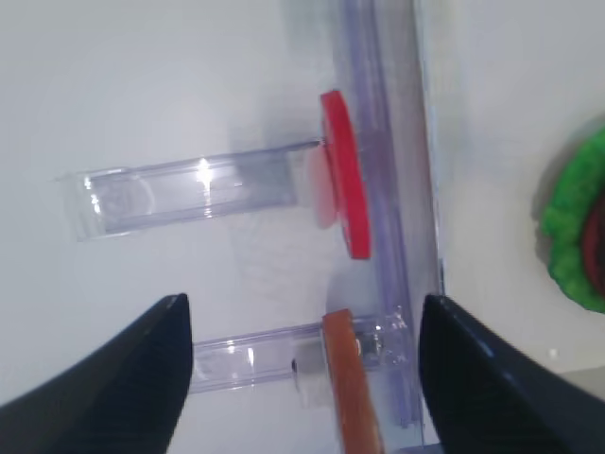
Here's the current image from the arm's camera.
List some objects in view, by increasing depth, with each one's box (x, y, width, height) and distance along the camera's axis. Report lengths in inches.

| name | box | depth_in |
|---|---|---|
| red plastic strip | [320, 91, 51, 168] | 7.4 |
| brown plastic strip | [322, 309, 62, 145] | 8.0 |
| green and red object | [541, 129, 64, 184] | 10.1 |
| clear plastic tube | [61, 141, 259, 98] | 10.5 |
| clear plastic tube | [190, 318, 217, 75] | 11.7 |

